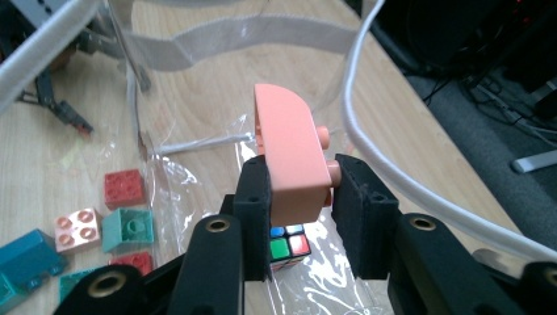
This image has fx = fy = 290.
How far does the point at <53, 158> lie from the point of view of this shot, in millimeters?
291 mm.
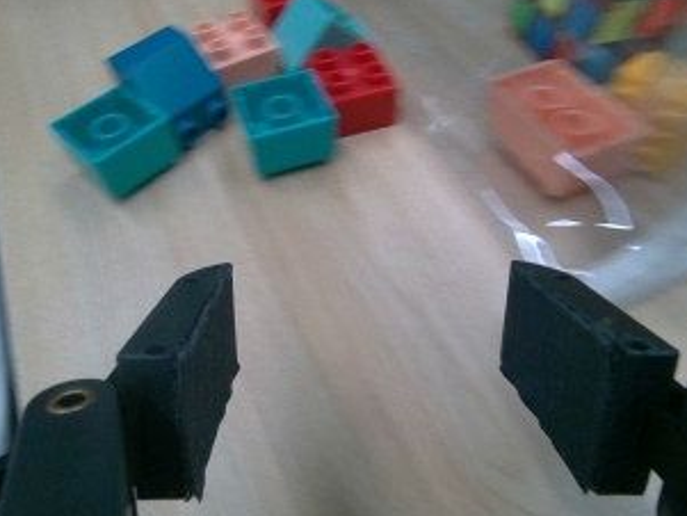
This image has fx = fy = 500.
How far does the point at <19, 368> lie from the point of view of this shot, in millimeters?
150 mm.
